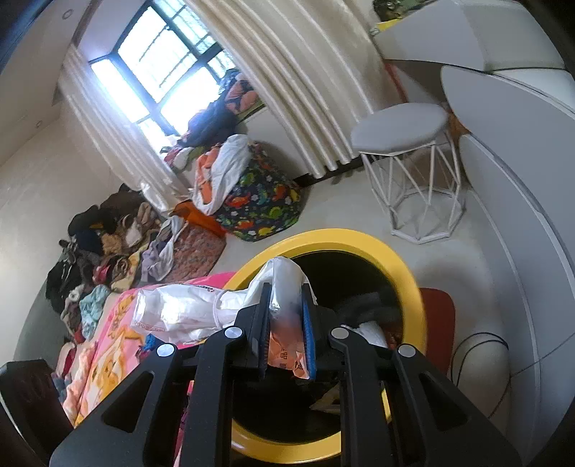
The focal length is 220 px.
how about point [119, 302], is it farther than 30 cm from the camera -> Yes
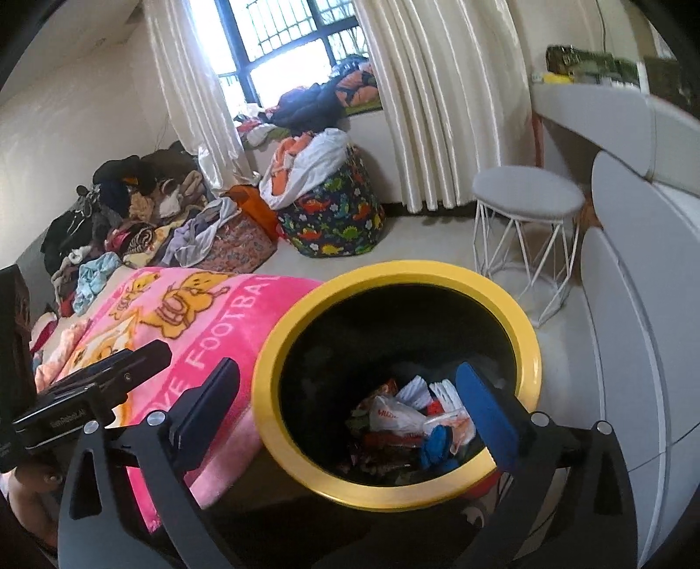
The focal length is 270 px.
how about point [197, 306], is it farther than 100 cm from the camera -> No
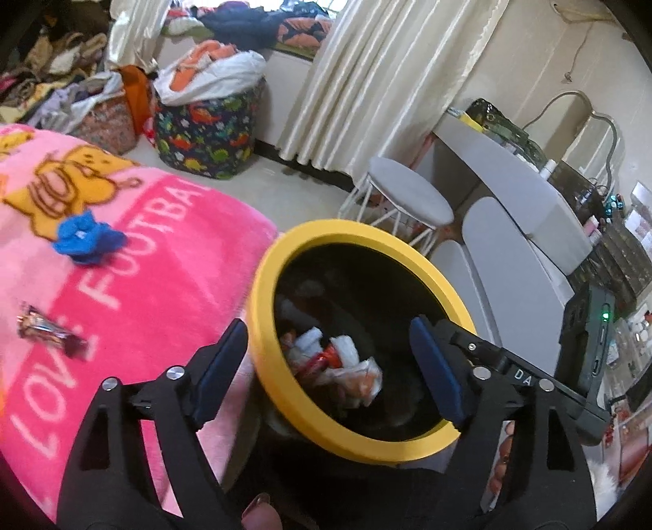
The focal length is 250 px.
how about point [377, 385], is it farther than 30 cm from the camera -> Yes
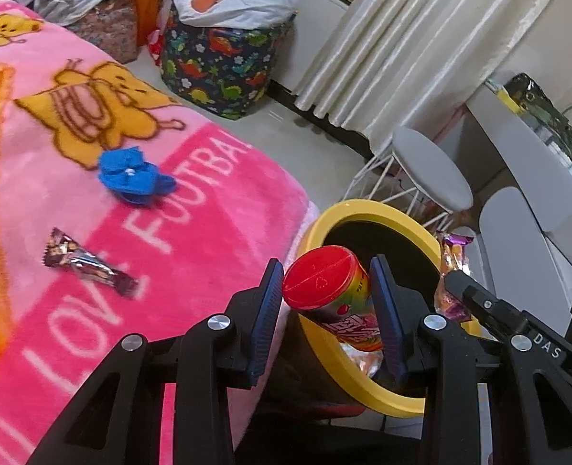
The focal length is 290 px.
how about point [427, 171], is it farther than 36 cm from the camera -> Yes
